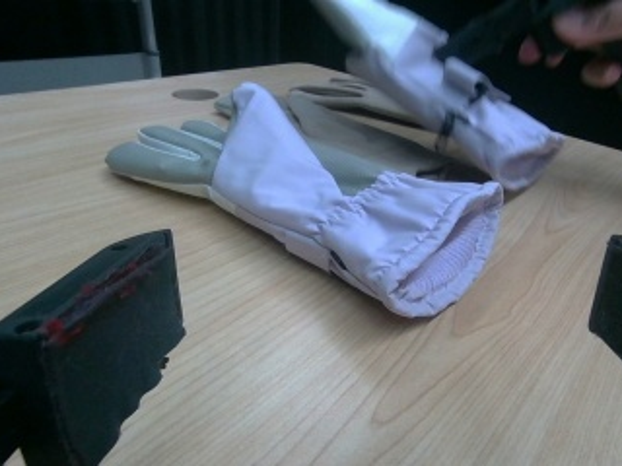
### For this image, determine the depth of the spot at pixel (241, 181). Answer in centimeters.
23 centimeters

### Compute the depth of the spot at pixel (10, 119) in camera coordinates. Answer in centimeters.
37 centimeters

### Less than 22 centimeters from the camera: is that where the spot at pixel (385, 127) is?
no

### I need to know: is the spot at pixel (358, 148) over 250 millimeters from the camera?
yes

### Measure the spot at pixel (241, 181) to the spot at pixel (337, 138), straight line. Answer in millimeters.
153 millimeters

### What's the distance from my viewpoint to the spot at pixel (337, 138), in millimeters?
365 millimeters

